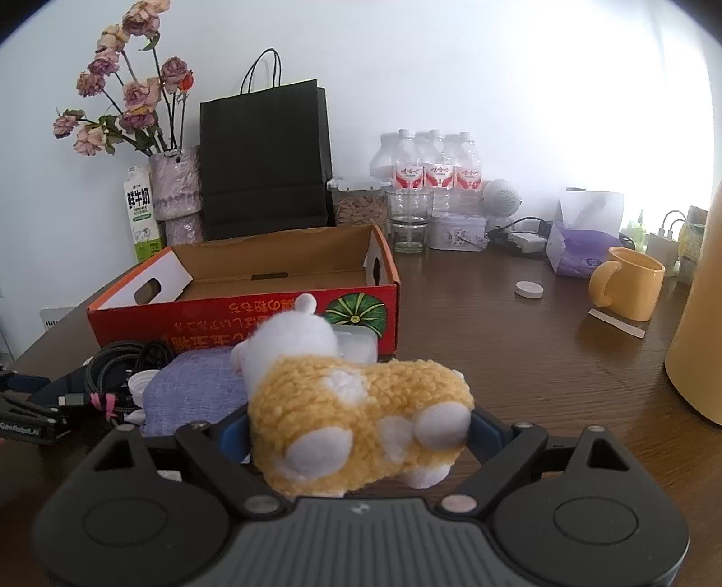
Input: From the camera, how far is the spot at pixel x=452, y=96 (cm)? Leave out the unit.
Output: 56.3
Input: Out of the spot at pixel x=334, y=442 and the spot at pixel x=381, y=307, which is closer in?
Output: spot at pixel x=334, y=442
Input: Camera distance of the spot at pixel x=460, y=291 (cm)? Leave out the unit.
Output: 43.9
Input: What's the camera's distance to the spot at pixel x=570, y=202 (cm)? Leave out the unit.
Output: 46.6
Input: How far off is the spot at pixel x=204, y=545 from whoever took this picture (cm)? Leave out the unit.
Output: 4.2
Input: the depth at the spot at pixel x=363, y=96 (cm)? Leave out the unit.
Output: 57.7
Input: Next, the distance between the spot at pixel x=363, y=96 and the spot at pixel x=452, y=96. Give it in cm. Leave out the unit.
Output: 18.6
